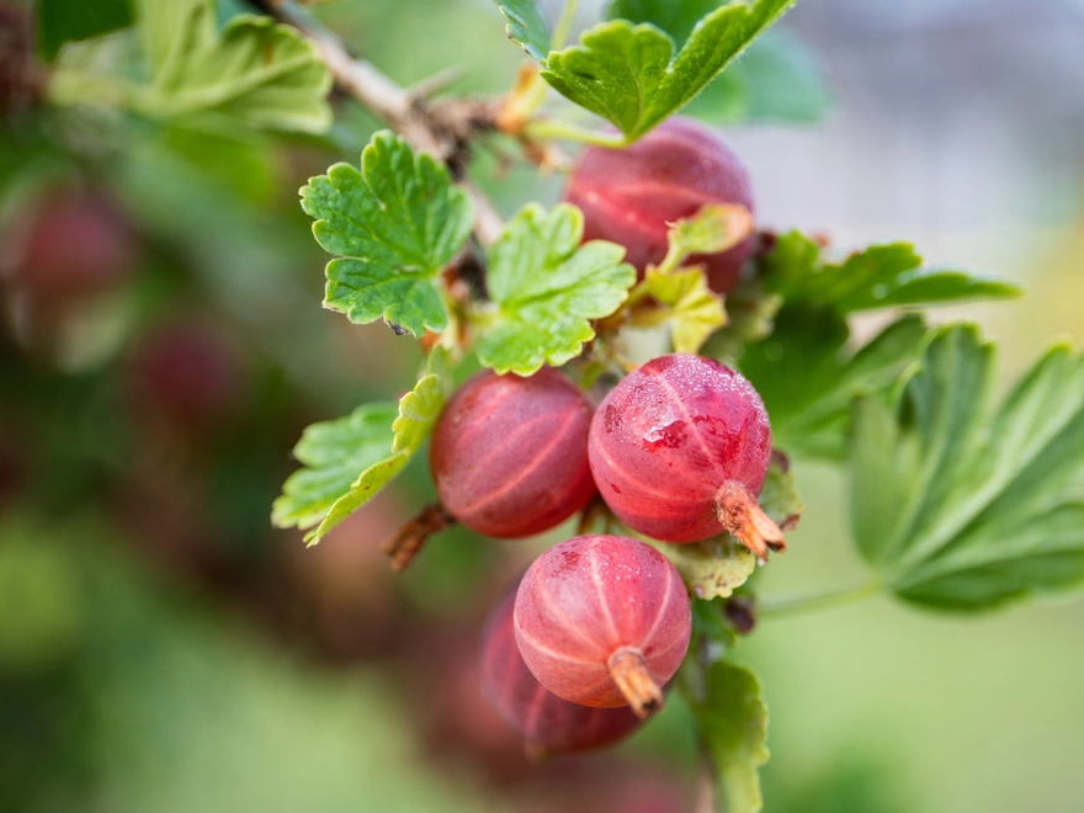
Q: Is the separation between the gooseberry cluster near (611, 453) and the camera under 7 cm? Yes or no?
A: no
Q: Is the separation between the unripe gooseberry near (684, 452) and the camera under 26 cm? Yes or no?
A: yes
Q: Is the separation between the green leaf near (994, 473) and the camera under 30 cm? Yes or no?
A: yes
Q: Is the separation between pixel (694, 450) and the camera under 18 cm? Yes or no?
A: yes
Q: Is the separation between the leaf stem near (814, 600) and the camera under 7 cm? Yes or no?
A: no
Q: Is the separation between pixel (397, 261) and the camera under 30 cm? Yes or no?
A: yes
